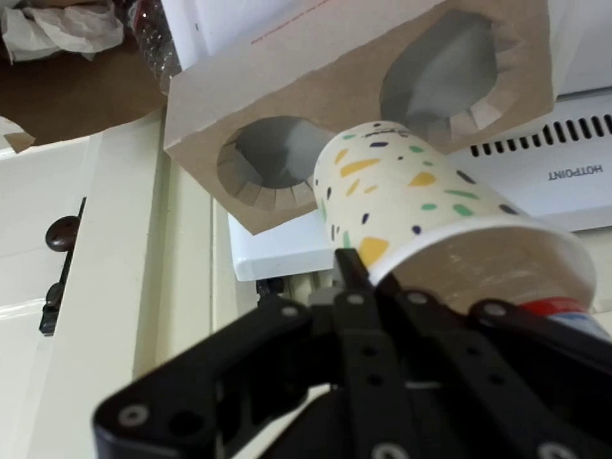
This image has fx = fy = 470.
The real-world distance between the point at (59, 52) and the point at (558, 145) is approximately 55.4 centimeters.
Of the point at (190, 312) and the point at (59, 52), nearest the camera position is the point at (190, 312).
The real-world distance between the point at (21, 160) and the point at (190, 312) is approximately 57.0 centimeters.
